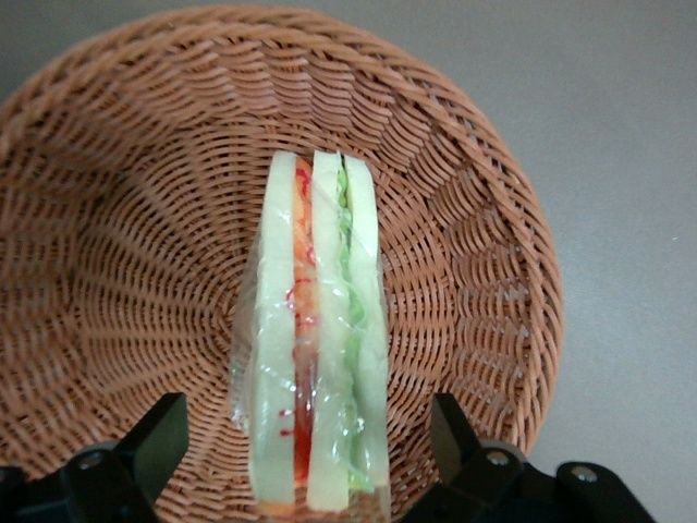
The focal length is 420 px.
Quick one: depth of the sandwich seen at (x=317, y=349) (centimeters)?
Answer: From the lens, the sandwich seen at (x=317, y=349) is about 14.3 centimeters away.
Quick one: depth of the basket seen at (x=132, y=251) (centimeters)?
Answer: From the lens, the basket seen at (x=132, y=251) is about 22.9 centimeters away.
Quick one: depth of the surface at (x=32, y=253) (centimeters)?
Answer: From the lens, the surface at (x=32, y=253) is about 21.4 centimeters away.
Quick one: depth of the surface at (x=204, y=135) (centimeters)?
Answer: From the lens, the surface at (x=204, y=135) is about 21.7 centimeters away.
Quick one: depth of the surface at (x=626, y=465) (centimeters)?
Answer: From the lens, the surface at (x=626, y=465) is about 26.4 centimeters away.
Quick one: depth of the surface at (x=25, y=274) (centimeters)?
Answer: From the lens, the surface at (x=25, y=274) is about 21.5 centimeters away.
